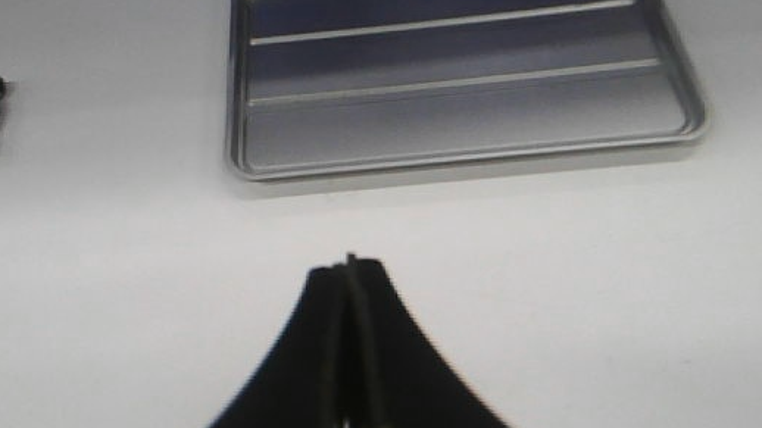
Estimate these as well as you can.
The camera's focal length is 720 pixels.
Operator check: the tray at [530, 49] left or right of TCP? right
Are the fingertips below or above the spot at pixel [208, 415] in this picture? above
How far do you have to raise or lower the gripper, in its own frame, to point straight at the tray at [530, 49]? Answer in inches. down: 1.2
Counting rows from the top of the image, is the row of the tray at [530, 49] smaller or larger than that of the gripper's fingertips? smaller
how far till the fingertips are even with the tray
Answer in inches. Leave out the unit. 11.2
